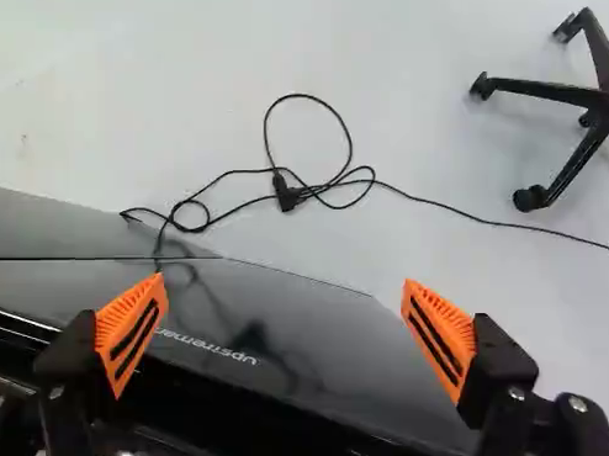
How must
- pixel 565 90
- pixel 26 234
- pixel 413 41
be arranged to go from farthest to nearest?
pixel 413 41 > pixel 565 90 > pixel 26 234

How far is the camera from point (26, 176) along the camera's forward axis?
3.342 feet

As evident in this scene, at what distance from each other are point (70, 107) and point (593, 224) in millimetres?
1796

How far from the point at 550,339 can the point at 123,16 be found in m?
1.812

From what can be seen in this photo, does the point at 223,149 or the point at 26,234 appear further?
the point at 223,149

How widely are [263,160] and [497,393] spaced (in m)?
0.934

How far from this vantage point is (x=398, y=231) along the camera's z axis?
3.062ft

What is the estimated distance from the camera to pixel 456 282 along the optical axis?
910mm

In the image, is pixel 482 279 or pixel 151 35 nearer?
pixel 482 279

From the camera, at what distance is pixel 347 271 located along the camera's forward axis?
3.042 feet

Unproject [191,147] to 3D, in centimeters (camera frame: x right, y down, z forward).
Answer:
(-39.4, -28.2, 99.5)

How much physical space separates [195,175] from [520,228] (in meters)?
1.036

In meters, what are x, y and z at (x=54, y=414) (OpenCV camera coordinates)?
(-0.083, 0.062, 0.092)

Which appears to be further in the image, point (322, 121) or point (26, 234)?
point (322, 121)

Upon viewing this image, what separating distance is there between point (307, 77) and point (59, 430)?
1084 mm

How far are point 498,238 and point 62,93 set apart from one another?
5.277 feet

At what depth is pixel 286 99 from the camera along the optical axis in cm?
99.4

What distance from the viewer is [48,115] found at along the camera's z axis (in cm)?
103.8

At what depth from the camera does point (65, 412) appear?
0.305 ft

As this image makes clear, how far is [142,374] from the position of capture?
0.156 meters

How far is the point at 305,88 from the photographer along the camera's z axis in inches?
39.15

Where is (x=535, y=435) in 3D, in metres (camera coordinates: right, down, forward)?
(0.083, 0.074, 0.110)

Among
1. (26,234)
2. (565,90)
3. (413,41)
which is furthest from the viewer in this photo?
(413,41)
